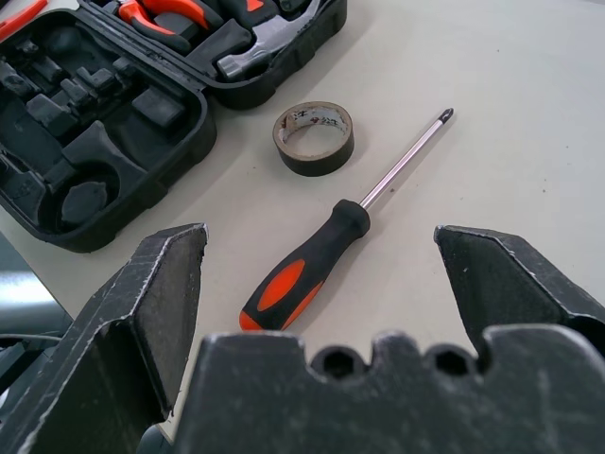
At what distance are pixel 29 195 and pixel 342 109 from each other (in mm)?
217

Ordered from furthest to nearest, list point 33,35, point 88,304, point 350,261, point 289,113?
point 33,35, point 289,113, point 350,261, point 88,304

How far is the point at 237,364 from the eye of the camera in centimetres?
4.9

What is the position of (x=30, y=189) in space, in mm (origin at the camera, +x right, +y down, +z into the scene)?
(-184, -23, 253)

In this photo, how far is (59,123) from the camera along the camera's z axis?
0.921 ft

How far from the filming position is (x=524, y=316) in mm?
67

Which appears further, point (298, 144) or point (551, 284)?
point (298, 144)

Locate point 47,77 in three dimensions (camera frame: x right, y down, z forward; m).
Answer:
(-0.218, -0.127, 0.321)

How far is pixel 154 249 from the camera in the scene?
7.4cm

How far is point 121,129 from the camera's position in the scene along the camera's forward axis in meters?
0.281

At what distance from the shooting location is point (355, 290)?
202 mm

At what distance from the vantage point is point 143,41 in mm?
299

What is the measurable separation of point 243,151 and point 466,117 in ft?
0.486

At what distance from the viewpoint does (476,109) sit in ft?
0.789

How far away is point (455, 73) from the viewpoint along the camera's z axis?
25.7 centimetres

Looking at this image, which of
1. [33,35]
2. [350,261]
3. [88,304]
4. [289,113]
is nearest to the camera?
[88,304]

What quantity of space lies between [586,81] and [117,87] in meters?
0.332

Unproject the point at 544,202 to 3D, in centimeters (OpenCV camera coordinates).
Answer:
(13.4, -1.1, 20.5)

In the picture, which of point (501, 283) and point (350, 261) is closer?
point (501, 283)

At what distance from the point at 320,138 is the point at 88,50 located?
23.4 cm

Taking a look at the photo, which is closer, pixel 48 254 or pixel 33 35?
pixel 48 254

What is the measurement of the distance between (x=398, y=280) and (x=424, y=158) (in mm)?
81

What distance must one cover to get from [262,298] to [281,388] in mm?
144
